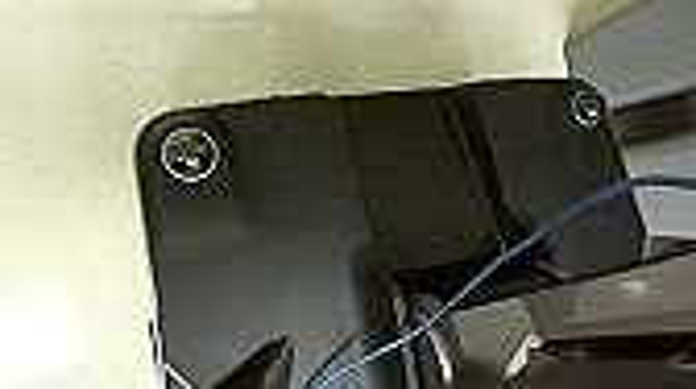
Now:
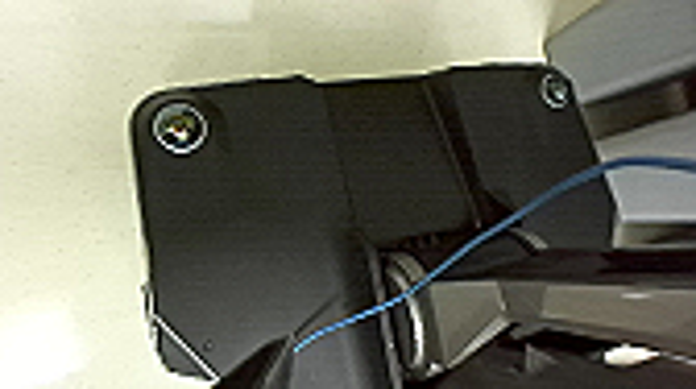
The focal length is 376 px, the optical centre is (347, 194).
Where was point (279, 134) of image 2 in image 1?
[296, 158]
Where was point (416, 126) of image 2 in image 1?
[438, 144]
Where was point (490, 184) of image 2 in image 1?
[516, 208]
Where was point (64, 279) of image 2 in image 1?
[64, 296]
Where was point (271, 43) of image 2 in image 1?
[280, 45]
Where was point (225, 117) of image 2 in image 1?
[238, 141]
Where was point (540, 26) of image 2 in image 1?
[561, 30]
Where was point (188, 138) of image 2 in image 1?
[199, 167]
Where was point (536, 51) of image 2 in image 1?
[557, 56]
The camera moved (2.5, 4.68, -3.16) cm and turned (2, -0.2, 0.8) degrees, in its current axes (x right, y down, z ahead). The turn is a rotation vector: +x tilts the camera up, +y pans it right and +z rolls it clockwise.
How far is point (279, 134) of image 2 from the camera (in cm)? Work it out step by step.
Match in image 1: (296, 158)
Lens distortion: small
With the camera's turn undone = (296, 158) rotated by (-2, 0.2, -0.8) degrees = (297, 172)
Shift in y = 172 - 134 = 38 px
Pixels from centre = 172 - 194 = -22 px
Depth = (focal length × move down - pixels from centre × move ahead) / shift = (376 × 4.68 - (-22) × (-3.16)) / 38 = (1759.68 - 69.52) / 38 = 1690.16 / 38 = 44.5 cm
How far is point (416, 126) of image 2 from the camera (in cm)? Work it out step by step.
Match in image 1: (438, 144)
Lens distortion: small
With the camera's turn undone = (438, 144) rotated by (-2, 0.2, -0.8) degrees = (438, 156)
Shift in y = 156 - 126 = 30 px
Pixels from centre = 156 - 194 = -38 px
Depth = (focal length × move down - pixels from centre × move ahead) / shift = (376 × 4.68 - (-38) × (-3.16)) / 30 = (1759.68 - 120.08) / 30 = 1639.6 / 30 = 54.7 cm
